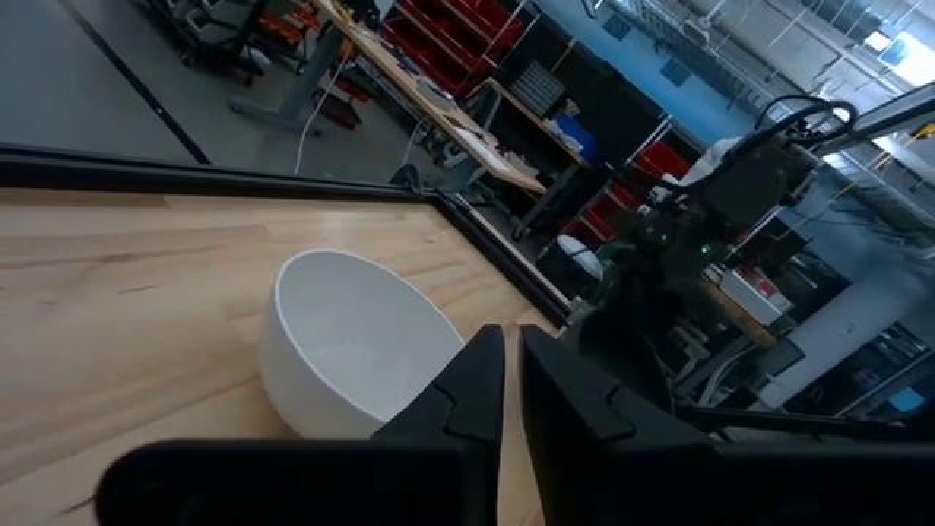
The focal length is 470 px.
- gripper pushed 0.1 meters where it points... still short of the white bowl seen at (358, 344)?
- Yes.
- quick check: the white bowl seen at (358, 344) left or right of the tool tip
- Left.
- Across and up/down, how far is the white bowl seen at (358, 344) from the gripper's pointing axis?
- Left by 0.093 meters, then down by 0.116 meters.
